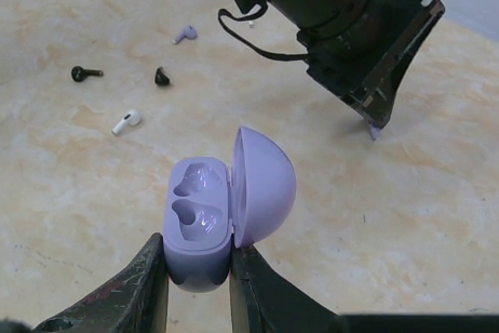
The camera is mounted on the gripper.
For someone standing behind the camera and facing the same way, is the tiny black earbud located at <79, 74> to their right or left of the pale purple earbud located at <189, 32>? left
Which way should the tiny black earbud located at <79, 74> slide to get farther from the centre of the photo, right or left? left
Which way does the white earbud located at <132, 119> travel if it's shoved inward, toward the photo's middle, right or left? right
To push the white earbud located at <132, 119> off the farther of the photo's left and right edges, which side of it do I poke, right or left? left
